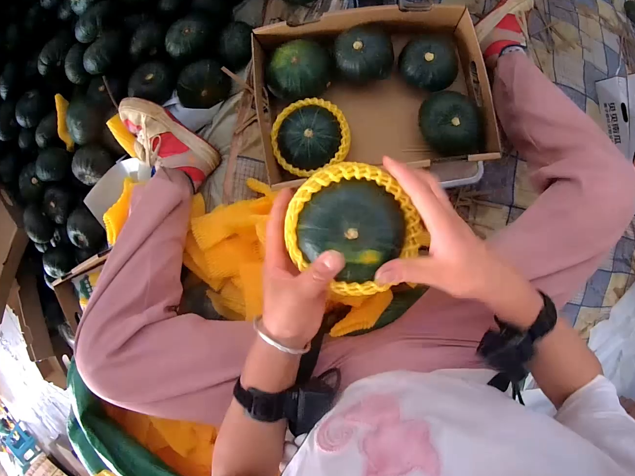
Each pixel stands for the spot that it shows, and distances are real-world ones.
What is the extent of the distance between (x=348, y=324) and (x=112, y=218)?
18.00 inches

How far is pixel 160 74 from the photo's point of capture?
1.555 feet

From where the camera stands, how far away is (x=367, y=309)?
16.48 inches

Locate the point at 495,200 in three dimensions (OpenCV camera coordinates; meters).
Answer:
(0.364, -0.076, 0.534)

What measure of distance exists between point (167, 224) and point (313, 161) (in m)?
0.256

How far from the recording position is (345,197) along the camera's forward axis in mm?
266

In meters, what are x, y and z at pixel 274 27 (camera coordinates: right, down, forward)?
(-0.077, -0.318, 0.372)

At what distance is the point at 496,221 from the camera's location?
1.774ft

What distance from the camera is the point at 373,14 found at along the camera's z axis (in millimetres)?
350

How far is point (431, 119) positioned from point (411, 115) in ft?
0.191

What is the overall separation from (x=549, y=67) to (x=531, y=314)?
0.607 meters

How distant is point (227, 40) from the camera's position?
0.480m

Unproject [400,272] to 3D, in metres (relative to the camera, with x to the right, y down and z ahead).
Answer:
(0.072, 0.030, 0.256)

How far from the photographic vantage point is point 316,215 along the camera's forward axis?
269mm

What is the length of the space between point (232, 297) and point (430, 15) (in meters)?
0.605

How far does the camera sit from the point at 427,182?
0.842 feet

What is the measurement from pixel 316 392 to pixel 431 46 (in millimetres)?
489

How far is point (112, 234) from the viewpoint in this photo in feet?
1.544
